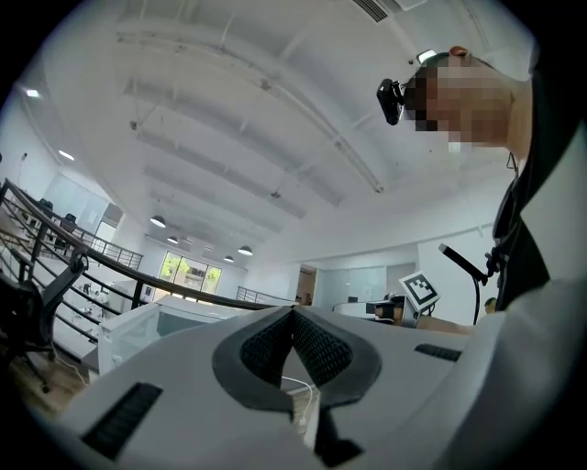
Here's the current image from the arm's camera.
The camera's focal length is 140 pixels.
[request] Would you say point (197, 126) lies more than 4.2 meters from where the camera is? Reply YES or NO.
[reply] NO
[request] Let me know whether point (289, 139) is farther from the camera than 1 meter. Reply YES or NO.
[reply] YES
[request] depth from camera for point (247, 229)
[reply] 6.10 meters
[request] the depth at point (193, 128)?
[reply] 2.20 meters
[request] Which object has the greater depth, point (194, 274) or point (263, 173)?
[reply] point (194, 274)
[request] Give the depth of point (309, 109) relative to the camera.
[reply] 1.56 meters
